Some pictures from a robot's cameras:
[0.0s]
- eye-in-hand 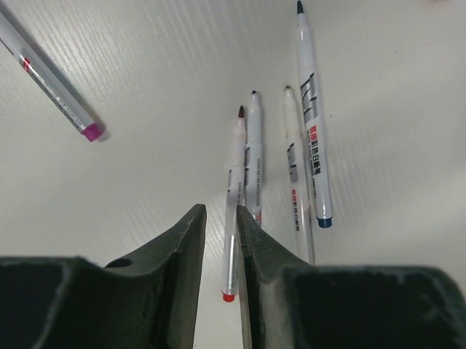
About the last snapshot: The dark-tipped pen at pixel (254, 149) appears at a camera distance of 17.6cm.
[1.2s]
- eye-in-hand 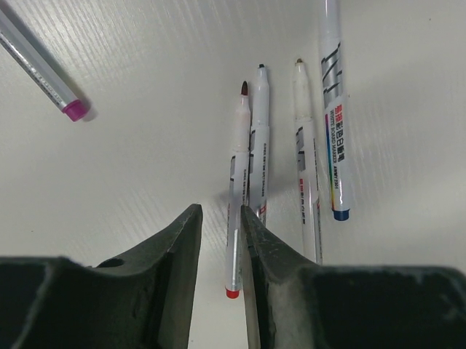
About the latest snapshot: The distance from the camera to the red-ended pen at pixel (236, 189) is 16.6cm.
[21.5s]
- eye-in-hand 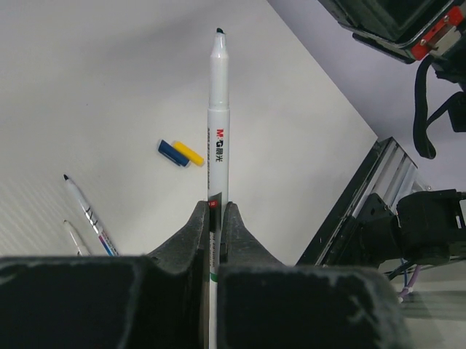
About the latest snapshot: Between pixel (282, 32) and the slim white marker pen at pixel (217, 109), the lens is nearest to the slim white marker pen at pixel (217, 109).
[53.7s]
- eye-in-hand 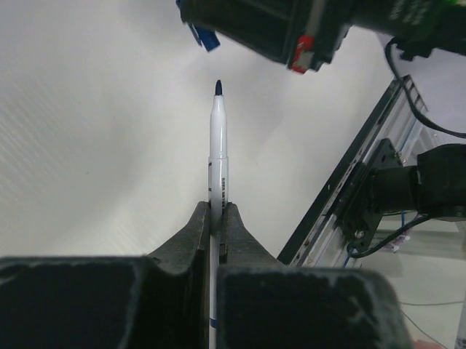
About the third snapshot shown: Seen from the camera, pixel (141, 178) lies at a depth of 32.1cm.
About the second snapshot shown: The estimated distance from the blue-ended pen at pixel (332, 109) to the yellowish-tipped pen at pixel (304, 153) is 2.7cm.
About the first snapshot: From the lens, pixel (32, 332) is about 2.9cm away.
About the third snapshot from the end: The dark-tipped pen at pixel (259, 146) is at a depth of 15.8cm.
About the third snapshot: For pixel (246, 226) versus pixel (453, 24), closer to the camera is pixel (453, 24).
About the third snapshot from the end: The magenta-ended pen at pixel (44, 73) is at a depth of 13.7cm.
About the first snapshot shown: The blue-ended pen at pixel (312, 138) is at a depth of 17.5cm.
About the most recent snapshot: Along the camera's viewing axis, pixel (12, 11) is 20.5cm out.
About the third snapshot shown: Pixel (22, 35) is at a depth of 31.6cm.
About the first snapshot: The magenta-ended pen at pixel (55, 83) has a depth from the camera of 15.7cm.
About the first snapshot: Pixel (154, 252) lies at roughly 8.5cm from the camera.
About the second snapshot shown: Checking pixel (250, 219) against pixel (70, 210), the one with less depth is pixel (250, 219).
